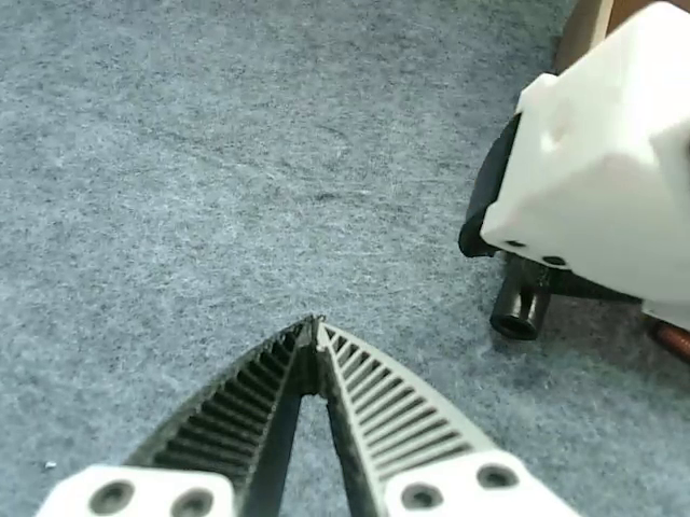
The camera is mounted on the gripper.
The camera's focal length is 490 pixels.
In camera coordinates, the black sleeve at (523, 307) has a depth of 17 centimetres.
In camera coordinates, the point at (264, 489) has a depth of 9 centimetres.
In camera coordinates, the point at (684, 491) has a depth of 16 centimetres.
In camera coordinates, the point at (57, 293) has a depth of 18 centimetres.
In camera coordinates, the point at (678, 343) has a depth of 18 centimetres.
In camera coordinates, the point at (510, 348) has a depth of 18 centimetres.
